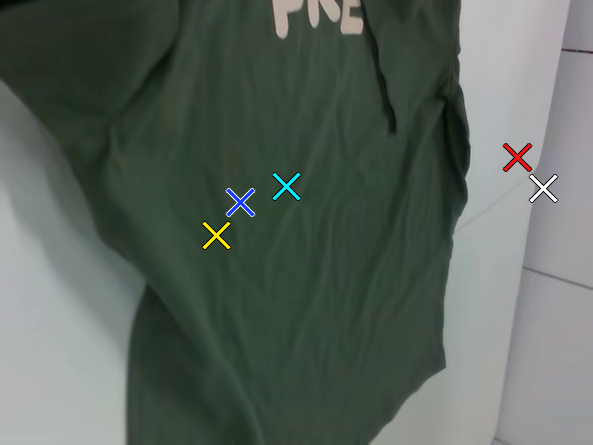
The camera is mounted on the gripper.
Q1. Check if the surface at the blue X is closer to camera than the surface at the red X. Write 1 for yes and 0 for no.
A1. 1

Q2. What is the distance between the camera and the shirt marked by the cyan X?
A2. 425mm

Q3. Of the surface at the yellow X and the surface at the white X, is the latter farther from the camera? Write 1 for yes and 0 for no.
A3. 1

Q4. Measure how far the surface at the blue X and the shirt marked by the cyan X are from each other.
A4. 52mm

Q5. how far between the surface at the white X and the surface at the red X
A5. 221mm

